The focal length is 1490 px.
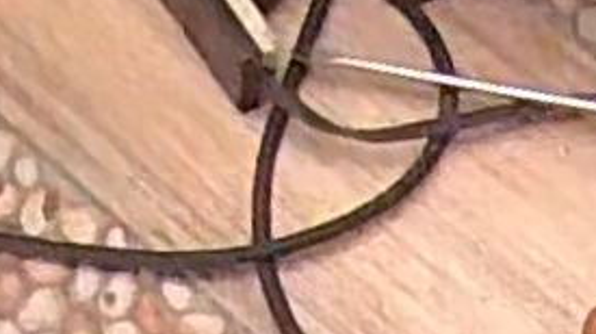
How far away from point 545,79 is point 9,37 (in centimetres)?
23.6

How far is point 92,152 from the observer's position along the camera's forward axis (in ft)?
2.106

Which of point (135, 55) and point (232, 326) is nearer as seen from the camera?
point (232, 326)

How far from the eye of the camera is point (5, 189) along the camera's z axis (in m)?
0.638

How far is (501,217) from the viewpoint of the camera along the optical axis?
610mm

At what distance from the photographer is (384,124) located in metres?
0.618

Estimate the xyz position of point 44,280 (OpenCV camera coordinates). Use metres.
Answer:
(-0.103, 0.046, 0.614)

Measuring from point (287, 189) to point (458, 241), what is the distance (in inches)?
2.89

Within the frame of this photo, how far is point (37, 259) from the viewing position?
61.8 centimetres

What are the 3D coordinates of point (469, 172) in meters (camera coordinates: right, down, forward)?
(0.071, 0.002, 0.614)

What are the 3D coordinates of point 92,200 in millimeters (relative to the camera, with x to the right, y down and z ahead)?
(-86, 14, 631)

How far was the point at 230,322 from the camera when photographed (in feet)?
1.979

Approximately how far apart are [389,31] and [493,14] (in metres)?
0.046

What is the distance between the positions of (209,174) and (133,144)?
0.037 metres

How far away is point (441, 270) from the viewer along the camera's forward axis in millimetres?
606

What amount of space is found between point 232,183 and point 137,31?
3.53 inches

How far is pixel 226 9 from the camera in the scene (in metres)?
0.629

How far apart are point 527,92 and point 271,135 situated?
10.8 cm

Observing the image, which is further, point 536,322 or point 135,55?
point 135,55

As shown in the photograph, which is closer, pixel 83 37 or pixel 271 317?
pixel 271 317

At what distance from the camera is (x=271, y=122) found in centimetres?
62.1
